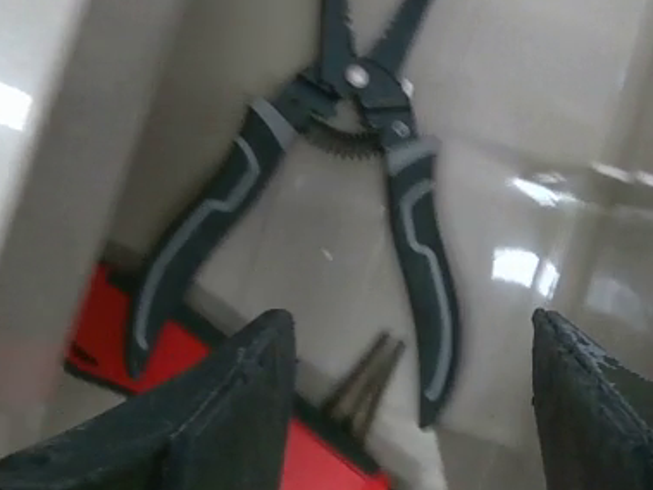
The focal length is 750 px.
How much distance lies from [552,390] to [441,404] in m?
0.152

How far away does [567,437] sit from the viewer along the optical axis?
0.350 ft

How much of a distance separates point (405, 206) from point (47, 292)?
14.3 cm

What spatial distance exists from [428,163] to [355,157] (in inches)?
1.08

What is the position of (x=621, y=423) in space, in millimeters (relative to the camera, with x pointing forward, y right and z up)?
(84, 34, -21)

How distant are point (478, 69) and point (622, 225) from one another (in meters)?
0.078

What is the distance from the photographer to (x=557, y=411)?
11.4cm

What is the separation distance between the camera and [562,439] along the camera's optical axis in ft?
0.362

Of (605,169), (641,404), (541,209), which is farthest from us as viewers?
(541,209)

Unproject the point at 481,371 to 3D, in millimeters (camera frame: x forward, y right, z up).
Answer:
(279, 59, -47)

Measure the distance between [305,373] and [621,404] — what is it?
20.0 cm

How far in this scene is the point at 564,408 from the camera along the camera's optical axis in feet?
0.361

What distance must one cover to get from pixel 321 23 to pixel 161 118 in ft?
0.222

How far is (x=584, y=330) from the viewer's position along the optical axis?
0.250 meters

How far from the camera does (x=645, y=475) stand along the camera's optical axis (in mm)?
71

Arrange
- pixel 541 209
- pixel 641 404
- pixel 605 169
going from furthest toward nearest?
pixel 541 209 → pixel 605 169 → pixel 641 404

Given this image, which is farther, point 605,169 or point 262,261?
point 262,261

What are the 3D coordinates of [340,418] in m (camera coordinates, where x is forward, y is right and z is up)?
(0.276, 0.006, -0.062)

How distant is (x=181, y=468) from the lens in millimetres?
78

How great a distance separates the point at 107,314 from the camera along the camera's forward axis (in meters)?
0.270

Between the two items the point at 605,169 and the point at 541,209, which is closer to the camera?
the point at 605,169

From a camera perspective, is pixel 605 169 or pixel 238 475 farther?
pixel 605 169

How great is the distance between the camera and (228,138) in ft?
0.913
